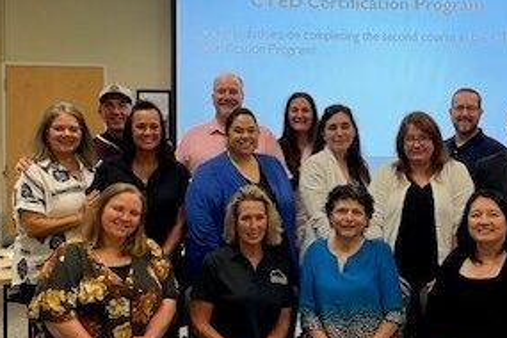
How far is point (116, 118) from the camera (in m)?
4.24
